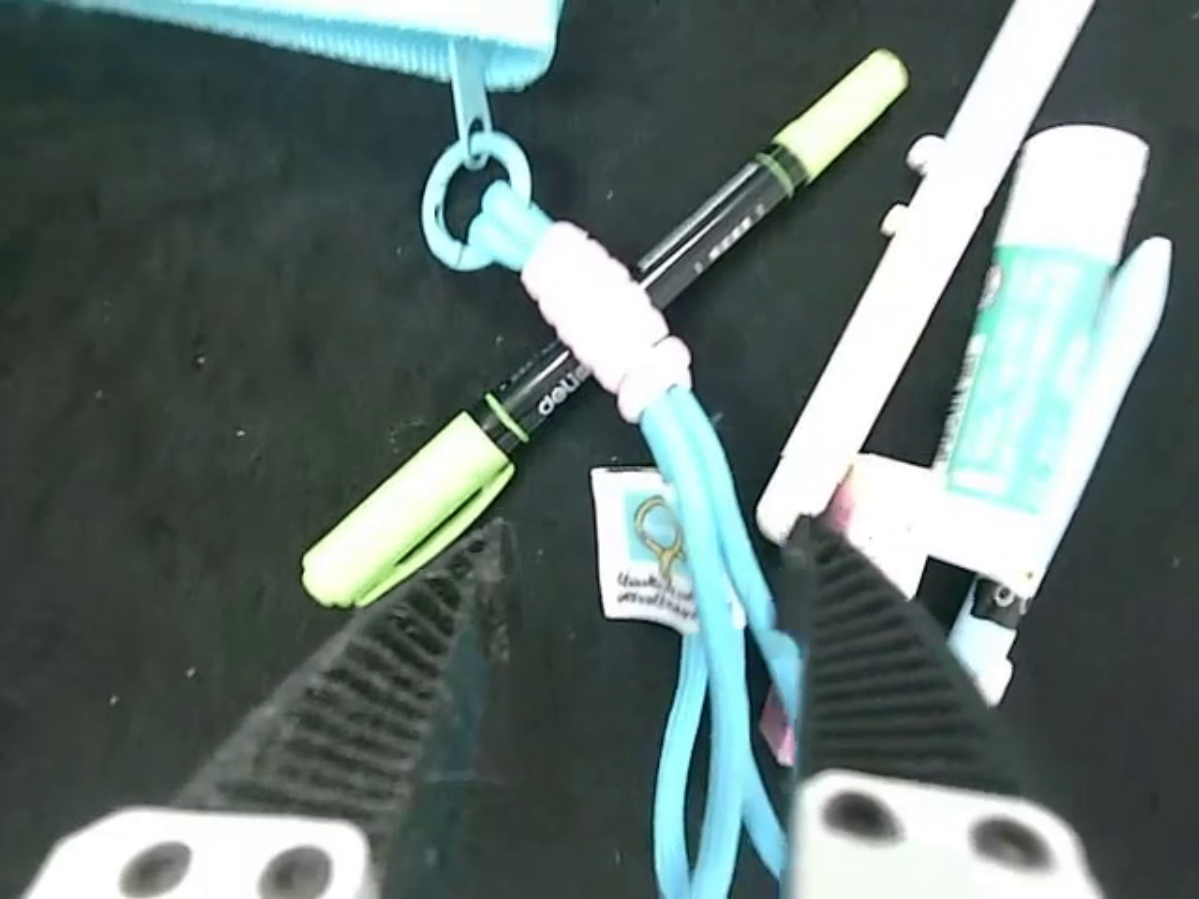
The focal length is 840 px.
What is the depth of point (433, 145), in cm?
15.5
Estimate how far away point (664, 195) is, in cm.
16.1
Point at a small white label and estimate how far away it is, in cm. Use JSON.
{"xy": [639, 532], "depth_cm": 16.1}
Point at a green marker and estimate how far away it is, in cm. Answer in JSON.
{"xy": [443, 487], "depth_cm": 15.0}
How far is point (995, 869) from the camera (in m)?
0.07
